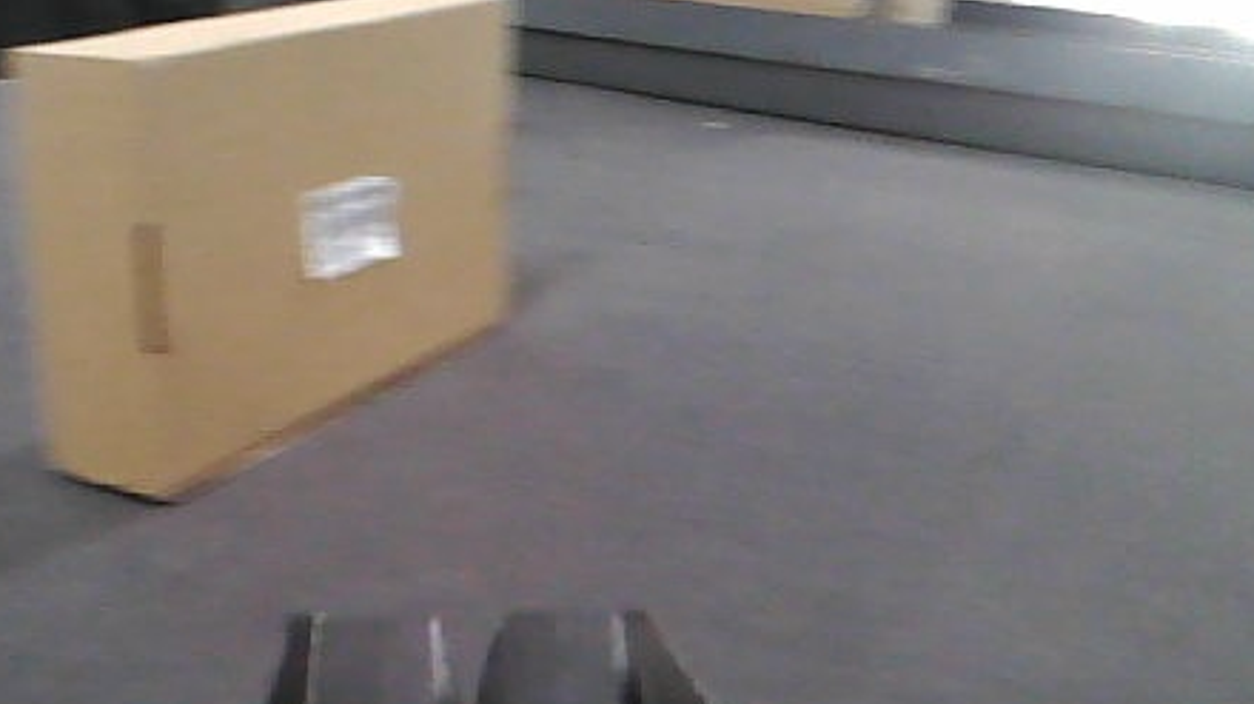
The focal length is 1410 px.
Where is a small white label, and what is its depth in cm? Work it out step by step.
Position in the image: (351, 223)
Edges: (349, 181), (353, 275)
Size in the image = √((353 - 349)² + (275 - 181)²) = 94 px
Physical size ≈ 3.6 cm
Distance from the camera = focal length × physical size / size in the image = 1410 × 3.6 / 94 = 54.0 cm
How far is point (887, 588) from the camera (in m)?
0.432
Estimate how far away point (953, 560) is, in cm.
44.9
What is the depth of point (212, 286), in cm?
45.8
